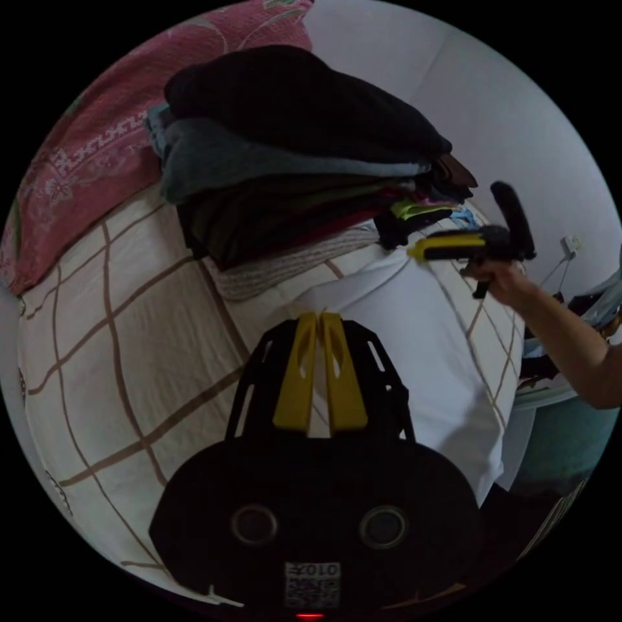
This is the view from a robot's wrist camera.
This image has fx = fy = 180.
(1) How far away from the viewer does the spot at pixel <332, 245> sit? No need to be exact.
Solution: 13 inches
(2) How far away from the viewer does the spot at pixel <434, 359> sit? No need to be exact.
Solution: 13 inches
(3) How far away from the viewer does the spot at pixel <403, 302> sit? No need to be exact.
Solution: 15 inches
